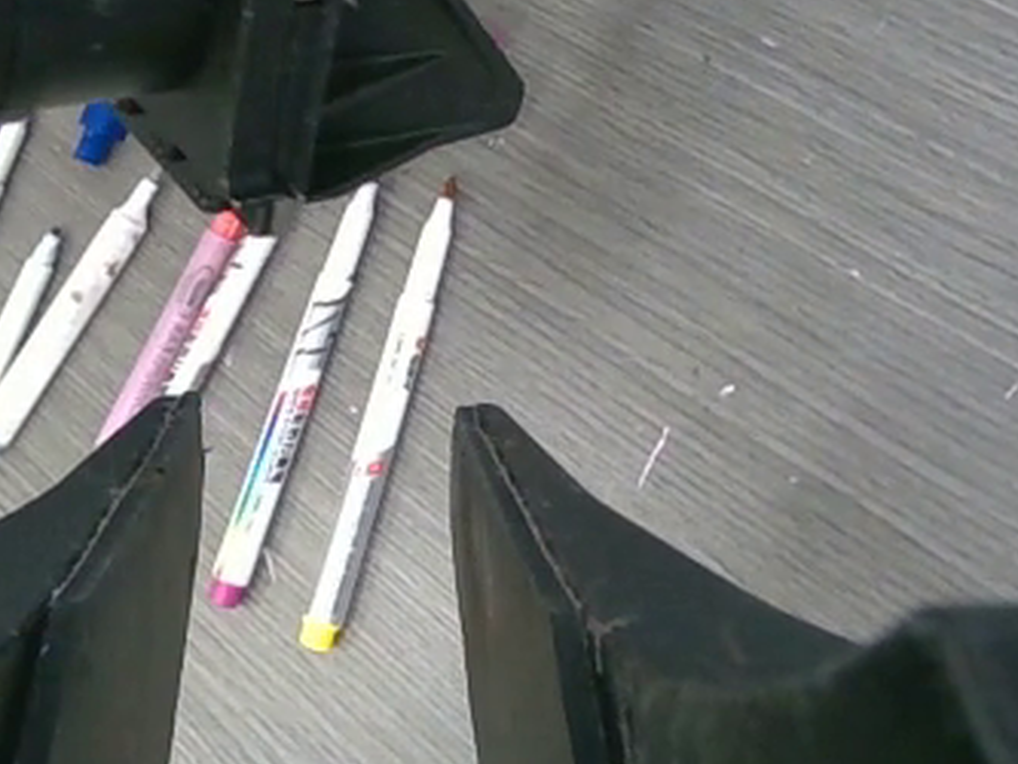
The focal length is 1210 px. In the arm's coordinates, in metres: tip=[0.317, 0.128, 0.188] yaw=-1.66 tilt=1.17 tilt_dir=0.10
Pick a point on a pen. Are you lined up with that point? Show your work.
Pen: at (389, 404)
Going straight down, the gripper lands at: (619, 514)
Offset right in the image ≈ -0.060 m
Offset up in the image ≈ 0.031 m
Image right, in the arm's axes = (cos(yaw), sin(yaw)) = (cos(-1.66), sin(-1.66)) = (-0.089, -0.996)
Image up, in the arm's axes = (-sin(yaw), cos(yaw)) = (0.996, -0.089)
Move = offset right × image right + offset up × image up = -0.060 × (-0.089, -0.996) + 0.031 × (0.996, -0.089) = (0.036, 0.057) m
Goal = tip + move = (0.317, 0.128) + (0.036, 0.057) = (0.353, 0.185) m
Length of the move = √(0.036² + 0.057²) = 0.067 m
Lined up (within 0.02 m)? 0.067 ≥ 0.02, so no
